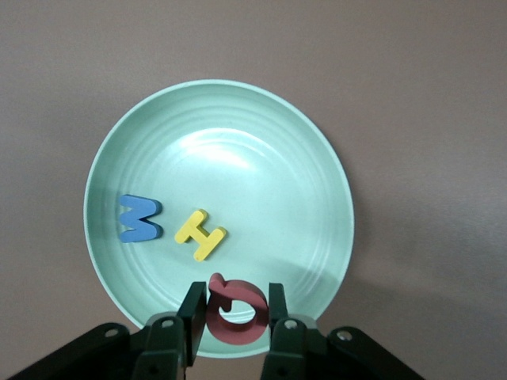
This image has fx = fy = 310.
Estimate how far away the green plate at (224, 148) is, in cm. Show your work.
True size ~ 19.6 cm
Opposite edges: (84, 207), (350, 195)
Size in the image = sqrt((350 - 84)**2 + (207 - 195)**2) = 266 px
Distance from the camera = focal length * true size / size in the image = 310 * 19.6 / 266 = 22.8 cm
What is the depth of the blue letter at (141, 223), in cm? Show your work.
True size ~ 3.5 cm
Opposite edges: (141, 197), (141, 241)
Size in the image = 241 - 197 = 44 px
Distance from the camera = focal length * true size / size in the image = 310 * 3.5 / 44 = 24.7 cm
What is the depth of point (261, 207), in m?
0.23
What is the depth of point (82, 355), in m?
0.10
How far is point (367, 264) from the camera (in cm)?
22.6
